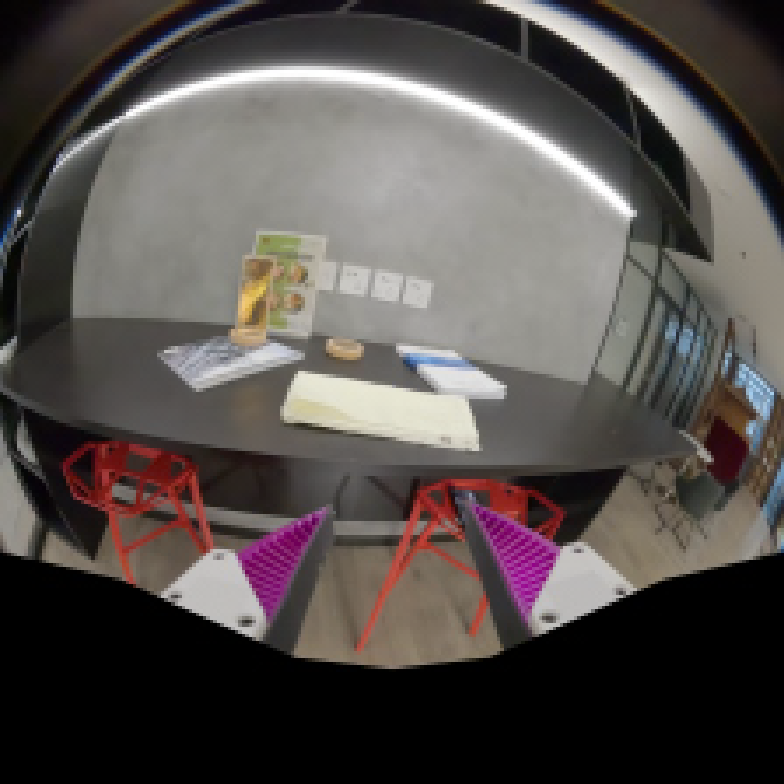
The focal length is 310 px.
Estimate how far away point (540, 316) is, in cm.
107.7
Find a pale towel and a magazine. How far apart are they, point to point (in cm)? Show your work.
Pale towel: at (320, 400), depth ≈ 50.1 cm
Magazine: at (215, 362), depth ≈ 59.0 cm
Gap across the image ≈ 28.0 cm
Depth gap = 59.0 − 50.1 = 8.9 cm
Total distance = √(gap across the image² + depth gap²) = √(28.0² + 8.9²) = 29.4 cm
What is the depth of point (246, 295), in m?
0.668
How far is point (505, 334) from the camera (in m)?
1.078
